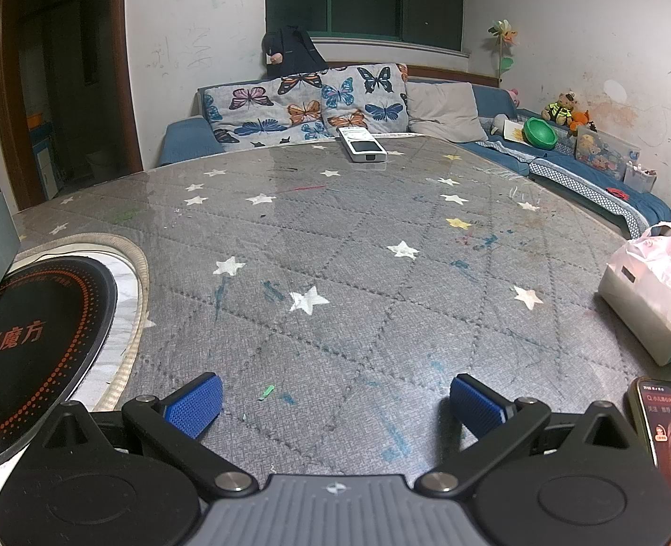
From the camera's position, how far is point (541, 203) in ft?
1.173

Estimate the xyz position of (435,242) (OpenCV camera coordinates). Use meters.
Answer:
(0.078, -0.025, 0.272)

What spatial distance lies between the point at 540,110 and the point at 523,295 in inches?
111.41

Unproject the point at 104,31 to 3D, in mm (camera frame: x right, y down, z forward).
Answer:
(-2208, -2377, 2280)

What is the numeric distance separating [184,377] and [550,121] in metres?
2.773

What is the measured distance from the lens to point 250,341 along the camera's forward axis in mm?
183

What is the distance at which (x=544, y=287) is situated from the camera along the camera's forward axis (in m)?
0.225

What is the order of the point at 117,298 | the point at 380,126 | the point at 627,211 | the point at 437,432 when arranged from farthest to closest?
1. the point at 380,126
2. the point at 627,211
3. the point at 117,298
4. the point at 437,432

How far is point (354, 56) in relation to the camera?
2.196 m

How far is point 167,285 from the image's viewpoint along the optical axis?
0.228 metres

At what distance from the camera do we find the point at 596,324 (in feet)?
0.628

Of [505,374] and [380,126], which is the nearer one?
[505,374]

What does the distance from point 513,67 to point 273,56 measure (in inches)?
78.93

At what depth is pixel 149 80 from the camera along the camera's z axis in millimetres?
1511

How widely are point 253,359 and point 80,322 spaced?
0.139 metres

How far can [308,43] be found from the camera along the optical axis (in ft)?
5.638

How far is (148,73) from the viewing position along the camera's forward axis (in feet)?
4.887

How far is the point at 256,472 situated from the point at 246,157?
43.8 centimetres

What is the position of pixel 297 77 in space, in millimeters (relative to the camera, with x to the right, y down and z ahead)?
(-192, -1005, 1625)

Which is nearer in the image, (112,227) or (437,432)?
(437,432)

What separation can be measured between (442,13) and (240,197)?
11.184 ft

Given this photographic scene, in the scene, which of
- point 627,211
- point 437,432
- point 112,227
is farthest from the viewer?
point 627,211

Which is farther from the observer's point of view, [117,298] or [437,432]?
[117,298]
